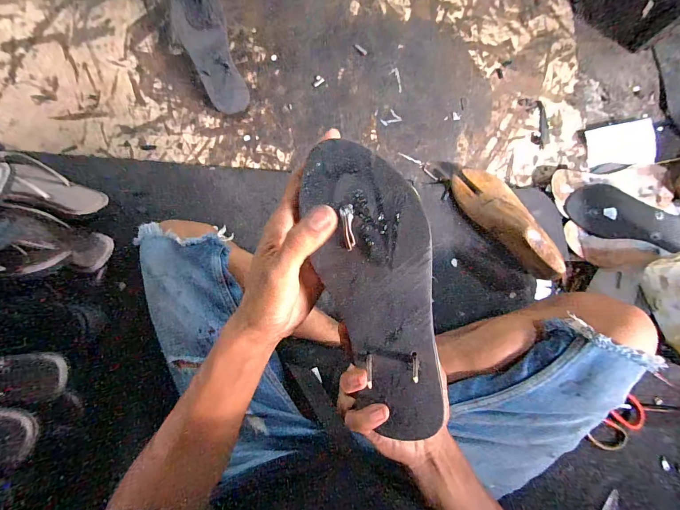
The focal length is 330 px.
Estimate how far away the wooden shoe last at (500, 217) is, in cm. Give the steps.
Edges: (454, 172), (566, 273)
Real size ~ 24.4 cm
Size in the image = sqrt((566 - 454)**2 + (273 - 172)**2) = 151 px
Depth = focal length * real size / size in the image = 330 * 24.4 / 151 = 53.3 cm
